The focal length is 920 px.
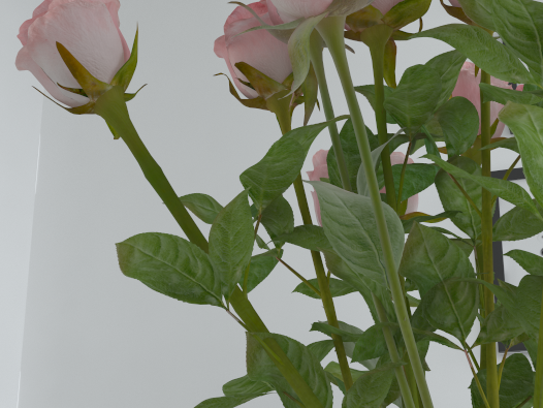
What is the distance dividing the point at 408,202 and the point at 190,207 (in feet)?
0.55

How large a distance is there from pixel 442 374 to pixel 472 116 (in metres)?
1.07

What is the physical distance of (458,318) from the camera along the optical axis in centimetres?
42

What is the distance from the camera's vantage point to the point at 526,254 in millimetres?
413

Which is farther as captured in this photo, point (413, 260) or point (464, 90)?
point (464, 90)

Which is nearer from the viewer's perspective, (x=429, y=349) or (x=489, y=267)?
(x=489, y=267)

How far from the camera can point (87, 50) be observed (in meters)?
0.44

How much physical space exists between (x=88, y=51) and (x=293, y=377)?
18 centimetres

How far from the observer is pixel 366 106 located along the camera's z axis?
5.48 feet

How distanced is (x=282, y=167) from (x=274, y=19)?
0.34 feet

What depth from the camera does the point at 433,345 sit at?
1.48 metres

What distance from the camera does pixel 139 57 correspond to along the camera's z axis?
1.89m

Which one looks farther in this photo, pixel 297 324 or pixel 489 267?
pixel 297 324

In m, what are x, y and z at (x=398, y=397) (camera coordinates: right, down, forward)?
(0.07, 0.10, 0.48)

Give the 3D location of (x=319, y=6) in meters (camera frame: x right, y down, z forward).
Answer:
(0.02, -0.08, 0.36)

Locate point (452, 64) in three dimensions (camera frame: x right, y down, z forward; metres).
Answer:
(0.09, -0.07, 0.47)

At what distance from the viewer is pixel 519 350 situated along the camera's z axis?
142 centimetres

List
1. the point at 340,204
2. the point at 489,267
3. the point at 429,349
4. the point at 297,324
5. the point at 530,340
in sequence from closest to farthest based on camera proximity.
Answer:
the point at 340,204
the point at 489,267
the point at 530,340
the point at 429,349
the point at 297,324

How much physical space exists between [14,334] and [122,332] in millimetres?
216

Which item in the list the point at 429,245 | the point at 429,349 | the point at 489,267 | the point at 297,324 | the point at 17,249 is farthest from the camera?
the point at 17,249

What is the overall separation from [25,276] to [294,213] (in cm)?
56

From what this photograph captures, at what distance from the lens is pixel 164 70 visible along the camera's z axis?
1.86 meters

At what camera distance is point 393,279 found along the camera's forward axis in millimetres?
368
